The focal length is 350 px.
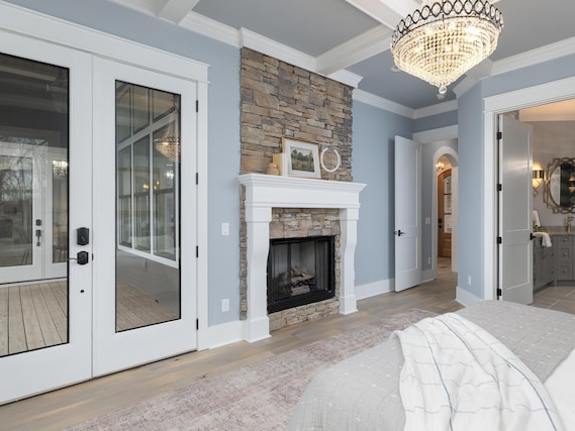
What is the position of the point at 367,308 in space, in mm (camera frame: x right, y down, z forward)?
(1014, 1178, 4450)

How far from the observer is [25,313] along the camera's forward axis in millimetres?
2451

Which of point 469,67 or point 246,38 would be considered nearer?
point 469,67

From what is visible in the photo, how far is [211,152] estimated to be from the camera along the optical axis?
10.7ft

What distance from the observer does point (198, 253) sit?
3.17m

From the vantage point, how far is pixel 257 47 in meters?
3.46

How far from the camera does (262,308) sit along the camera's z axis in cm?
349

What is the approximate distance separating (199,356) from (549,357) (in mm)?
2514

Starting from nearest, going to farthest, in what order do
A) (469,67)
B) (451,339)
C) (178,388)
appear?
(451,339), (469,67), (178,388)

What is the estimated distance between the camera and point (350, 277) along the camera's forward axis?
4293 millimetres

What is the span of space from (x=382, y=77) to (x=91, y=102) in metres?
3.29

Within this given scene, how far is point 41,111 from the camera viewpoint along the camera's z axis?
2491 mm

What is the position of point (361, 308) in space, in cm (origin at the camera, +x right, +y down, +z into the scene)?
(94, 118, 445)

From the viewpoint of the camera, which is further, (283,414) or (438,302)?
(438,302)

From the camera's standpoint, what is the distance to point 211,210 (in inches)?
129

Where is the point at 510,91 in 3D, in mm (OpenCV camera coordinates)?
(2523, -1404, 3920)

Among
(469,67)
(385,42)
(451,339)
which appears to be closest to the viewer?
(451,339)

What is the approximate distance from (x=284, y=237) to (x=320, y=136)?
1285mm

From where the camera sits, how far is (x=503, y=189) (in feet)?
13.6

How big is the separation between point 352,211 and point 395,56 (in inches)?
92.3

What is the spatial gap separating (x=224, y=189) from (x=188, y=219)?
46 cm

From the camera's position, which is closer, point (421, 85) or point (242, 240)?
point (242, 240)

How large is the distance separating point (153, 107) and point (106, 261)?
1.31m
